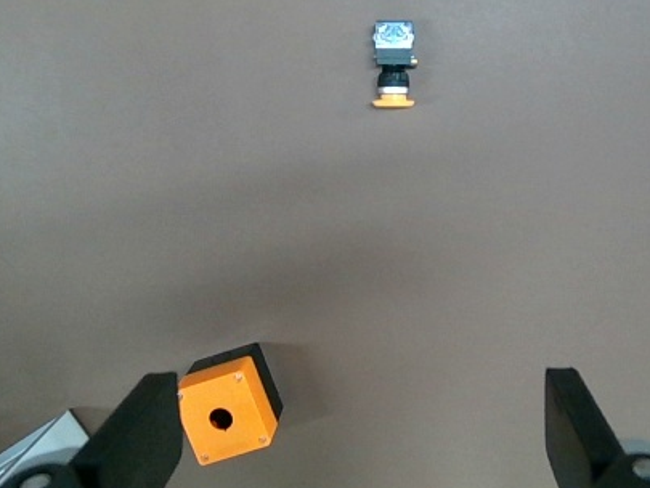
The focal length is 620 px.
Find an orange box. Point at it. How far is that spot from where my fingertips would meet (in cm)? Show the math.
Where the fingertips would meet: at (362, 381), depth ~ 16.4 cm
Orange box: at (230, 405), depth ~ 56.7 cm
Ahead = object depth - fingertip depth = 56.7 - 16.4 = 40.3 cm
Right of the fingertips ~ -14.8 cm
Down from the fingertips ~ 17.0 cm
Straight-line distance = sqrt(ahead**2 + right**2 + down**2) = sqrt(40.3**2 + (-14.8)**2 + 17.0**2) = 46.2 cm
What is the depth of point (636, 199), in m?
0.599
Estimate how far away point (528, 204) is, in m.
0.601
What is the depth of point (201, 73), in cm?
58.9
